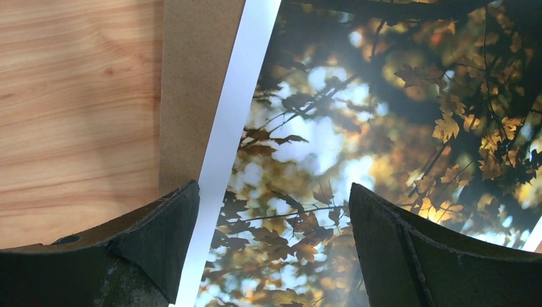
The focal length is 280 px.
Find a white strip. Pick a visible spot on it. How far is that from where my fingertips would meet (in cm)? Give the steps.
Where the fingertips would meet: at (273, 188), depth ≈ 14.9 cm
White strip: at (213, 193), depth ≈ 15.6 cm
Ahead = object depth − fingertip depth = 15.6 − 14.9 = 0.7 cm
Right of the fingertips ≈ -3.4 cm
Down from the fingertips ≈ 0.4 cm
Distance = √(ahead² + right² + down²) = √(0.7² + (-3.4)² + 0.4²) = 3.5 cm
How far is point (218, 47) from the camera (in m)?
0.13
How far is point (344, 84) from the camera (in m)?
0.16
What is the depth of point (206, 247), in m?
0.17
